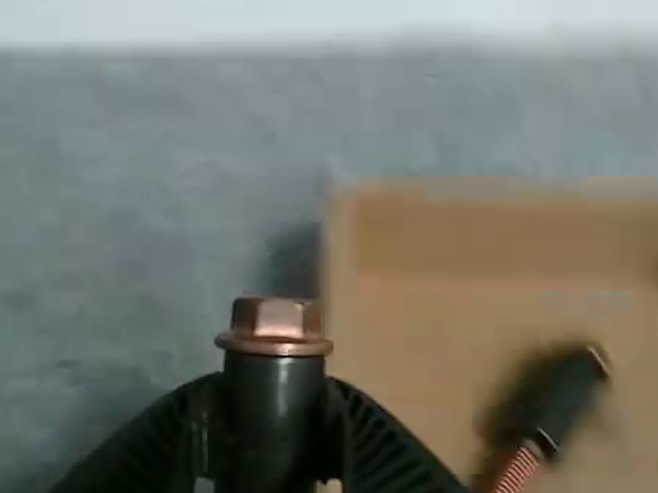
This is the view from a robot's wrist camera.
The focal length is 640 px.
Please give distance of the black cylindrical sleeve at pixel <267, 413> from point <156, 442>. A rough figure will do.
22 mm.
Estimate the distance between the camera and point <367, 238>.
a. 126 mm b. 238 mm
b. 238 mm
how far away is the black cylindrical sleeve at pixel <267, 413> from the camera in this shot
a. 274 mm b. 75 mm c. 178 mm d. 115 mm
d. 115 mm
Which is more close to camera, point <350, 217> or point <156, 442>?
a. point <350, 217> b. point <156, 442>
b. point <156, 442>
Compute the norm of the vector from point <178, 212> to point <429, 22>.
a. 213 mm b. 461 mm c. 99 mm d. 46 mm
a. 213 mm
Given point <513, 280> and point <429, 22>, return the one closer to the camera.
a. point <429, 22> b. point <513, 280>
b. point <513, 280>
